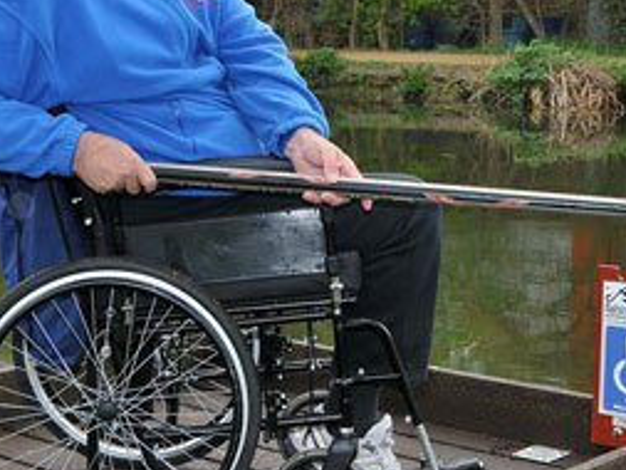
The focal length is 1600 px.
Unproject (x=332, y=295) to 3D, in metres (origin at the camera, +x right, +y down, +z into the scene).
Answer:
(0.04, 0.11, 2.95)

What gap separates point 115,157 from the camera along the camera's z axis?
2866 mm

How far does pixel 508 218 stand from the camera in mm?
9979

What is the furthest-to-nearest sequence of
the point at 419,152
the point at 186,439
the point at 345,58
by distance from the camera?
1. the point at 345,58
2. the point at 419,152
3. the point at 186,439

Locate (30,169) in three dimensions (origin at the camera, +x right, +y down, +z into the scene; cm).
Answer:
(-51, -12, 289)

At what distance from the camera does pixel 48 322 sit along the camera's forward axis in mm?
2890

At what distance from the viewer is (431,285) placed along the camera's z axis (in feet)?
10.3

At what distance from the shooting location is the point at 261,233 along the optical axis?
295cm

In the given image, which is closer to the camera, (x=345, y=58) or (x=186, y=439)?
(x=186, y=439)

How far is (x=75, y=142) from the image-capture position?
2876mm

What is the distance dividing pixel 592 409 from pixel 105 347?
51.1 inches

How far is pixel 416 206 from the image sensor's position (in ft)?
10.0

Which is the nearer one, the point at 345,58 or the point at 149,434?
the point at 149,434

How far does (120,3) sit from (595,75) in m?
16.0

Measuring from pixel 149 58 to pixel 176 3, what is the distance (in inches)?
5.8

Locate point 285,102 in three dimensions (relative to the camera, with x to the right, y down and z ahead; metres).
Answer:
(-0.06, -0.27, 3.25)

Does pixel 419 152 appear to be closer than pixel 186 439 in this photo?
No

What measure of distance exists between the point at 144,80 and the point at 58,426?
2.26 ft

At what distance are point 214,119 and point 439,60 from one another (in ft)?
61.9

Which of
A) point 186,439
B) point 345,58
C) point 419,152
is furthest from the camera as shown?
point 345,58

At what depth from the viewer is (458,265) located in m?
8.31

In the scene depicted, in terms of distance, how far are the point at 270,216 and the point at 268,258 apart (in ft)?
0.25

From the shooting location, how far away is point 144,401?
2924 mm
